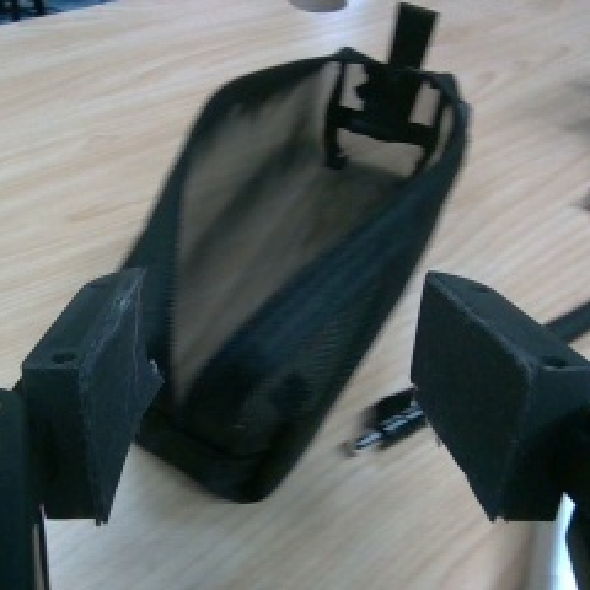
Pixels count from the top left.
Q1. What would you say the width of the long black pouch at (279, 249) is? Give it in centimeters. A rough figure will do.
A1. 8 cm

